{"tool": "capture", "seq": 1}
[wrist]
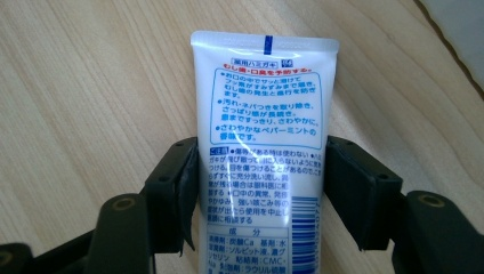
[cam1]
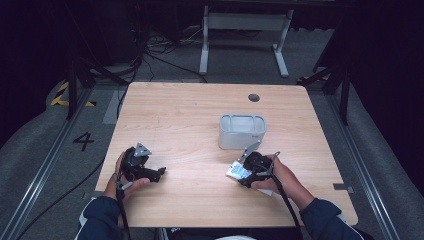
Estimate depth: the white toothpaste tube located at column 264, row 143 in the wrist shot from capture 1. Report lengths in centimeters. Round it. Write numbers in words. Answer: Eight centimetres
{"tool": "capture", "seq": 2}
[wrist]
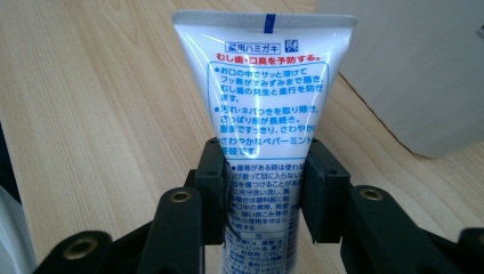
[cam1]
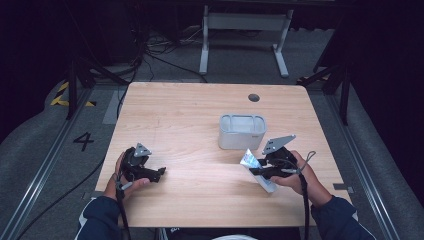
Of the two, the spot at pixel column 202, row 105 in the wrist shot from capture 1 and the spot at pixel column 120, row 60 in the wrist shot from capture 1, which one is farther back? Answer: The spot at pixel column 120, row 60 in the wrist shot from capture 1
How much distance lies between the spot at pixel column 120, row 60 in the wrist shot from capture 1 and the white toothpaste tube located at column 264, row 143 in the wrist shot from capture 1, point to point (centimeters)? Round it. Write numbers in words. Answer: Eight centimetres
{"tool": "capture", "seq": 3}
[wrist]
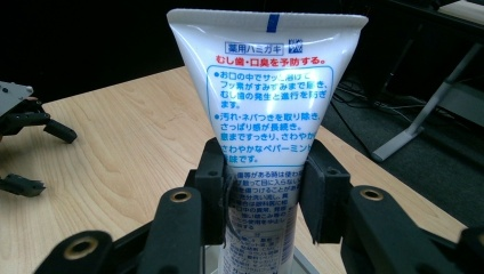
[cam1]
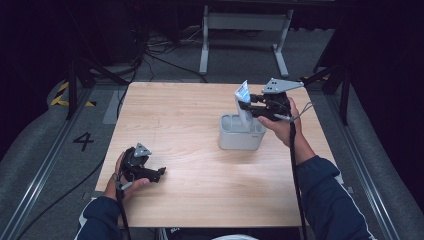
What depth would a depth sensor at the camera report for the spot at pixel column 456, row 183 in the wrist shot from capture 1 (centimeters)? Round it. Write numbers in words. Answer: Eleven centimetres
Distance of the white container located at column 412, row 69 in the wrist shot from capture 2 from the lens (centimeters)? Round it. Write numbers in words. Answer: Thirteen centimetres
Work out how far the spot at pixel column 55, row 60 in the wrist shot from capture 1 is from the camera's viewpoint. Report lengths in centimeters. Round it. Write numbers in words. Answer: Eleven centimetres
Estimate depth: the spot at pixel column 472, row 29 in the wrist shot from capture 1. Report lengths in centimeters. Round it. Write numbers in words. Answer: Ten centimetres
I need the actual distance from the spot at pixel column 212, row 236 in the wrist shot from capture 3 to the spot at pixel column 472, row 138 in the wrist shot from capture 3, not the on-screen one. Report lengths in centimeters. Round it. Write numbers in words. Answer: Two hundred twenty-three centimetres
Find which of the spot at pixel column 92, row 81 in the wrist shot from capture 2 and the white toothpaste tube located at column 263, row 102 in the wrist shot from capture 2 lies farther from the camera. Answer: The spot at pixel column 92, row 81 in the wrist shot from capture 2
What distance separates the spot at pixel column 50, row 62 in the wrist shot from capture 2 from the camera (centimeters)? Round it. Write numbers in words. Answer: Twenty-two centimetres
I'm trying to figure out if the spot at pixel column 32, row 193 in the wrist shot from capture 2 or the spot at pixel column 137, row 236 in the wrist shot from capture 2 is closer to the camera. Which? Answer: The spot at pixel column 137, row 236 in the wrist shot from capture 2
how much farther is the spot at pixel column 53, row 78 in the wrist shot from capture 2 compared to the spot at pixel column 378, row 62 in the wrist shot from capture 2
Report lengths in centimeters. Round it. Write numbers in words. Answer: Six centimetres
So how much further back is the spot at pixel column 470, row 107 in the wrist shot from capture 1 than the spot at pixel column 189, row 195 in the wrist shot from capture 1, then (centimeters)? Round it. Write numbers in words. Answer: Four centimetres
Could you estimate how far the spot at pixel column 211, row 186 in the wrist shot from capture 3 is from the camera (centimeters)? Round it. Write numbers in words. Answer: Seven centimetres
